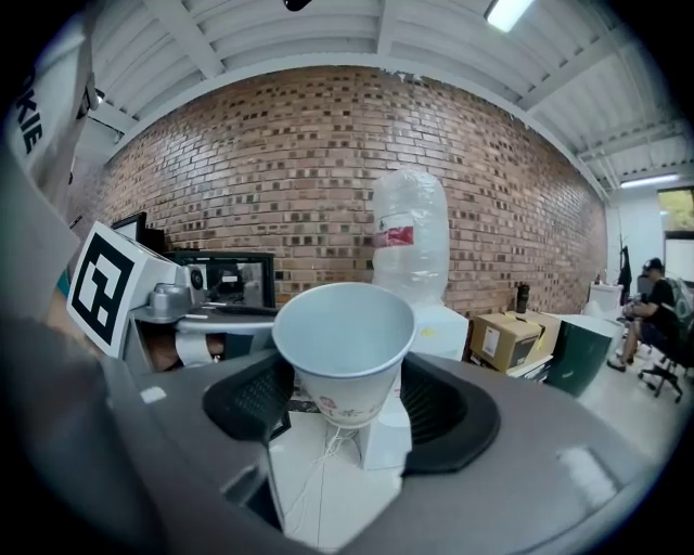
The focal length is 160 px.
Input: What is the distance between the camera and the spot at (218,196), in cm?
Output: About 75.1cm
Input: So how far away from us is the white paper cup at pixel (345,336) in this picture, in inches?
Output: About 3.9in
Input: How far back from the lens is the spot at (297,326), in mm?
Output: About 87mm
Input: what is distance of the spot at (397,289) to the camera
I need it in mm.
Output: About 475mm
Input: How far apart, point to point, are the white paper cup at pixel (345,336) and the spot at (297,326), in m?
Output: About 0.031m
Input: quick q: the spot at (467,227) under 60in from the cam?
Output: Yes
